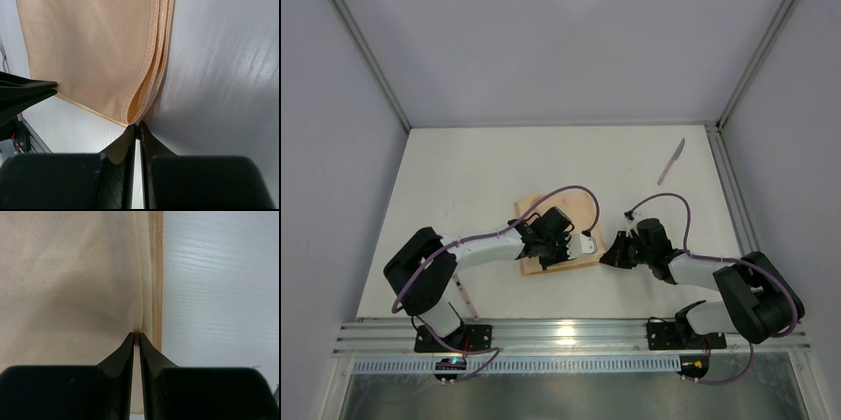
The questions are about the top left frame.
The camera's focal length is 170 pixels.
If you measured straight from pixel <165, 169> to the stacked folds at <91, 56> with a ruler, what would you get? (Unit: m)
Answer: approx 0.162 metres
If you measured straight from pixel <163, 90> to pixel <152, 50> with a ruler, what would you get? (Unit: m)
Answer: approx 0.031 metres
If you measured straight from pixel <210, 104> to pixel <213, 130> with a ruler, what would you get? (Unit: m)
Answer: approx 0.017 metres
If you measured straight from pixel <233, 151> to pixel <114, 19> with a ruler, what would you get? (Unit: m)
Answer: approx 0.134 metres
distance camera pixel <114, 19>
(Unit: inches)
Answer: I'd say 5.6 inches.
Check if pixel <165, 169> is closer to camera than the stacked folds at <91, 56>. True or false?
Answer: true
